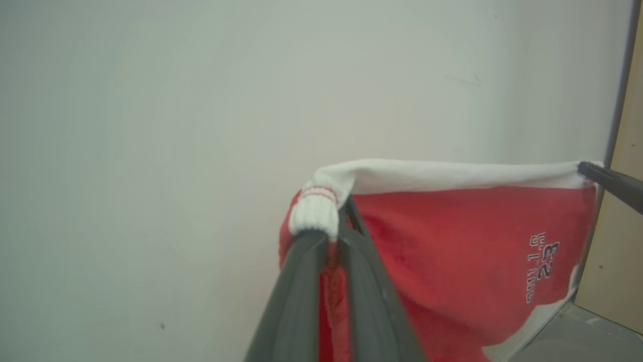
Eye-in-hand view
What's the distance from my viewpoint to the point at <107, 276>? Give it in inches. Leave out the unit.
7.8
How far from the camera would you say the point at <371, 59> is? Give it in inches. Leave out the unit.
12.0
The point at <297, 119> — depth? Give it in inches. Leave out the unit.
10.4
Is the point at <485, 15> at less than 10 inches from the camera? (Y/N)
N
